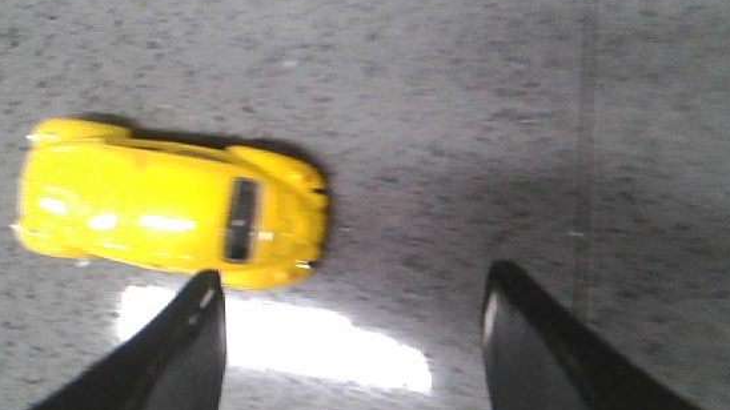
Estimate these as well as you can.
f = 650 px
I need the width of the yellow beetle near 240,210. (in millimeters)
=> 41
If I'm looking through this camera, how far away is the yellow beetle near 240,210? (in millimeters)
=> 205
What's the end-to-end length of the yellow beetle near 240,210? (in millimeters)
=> 102
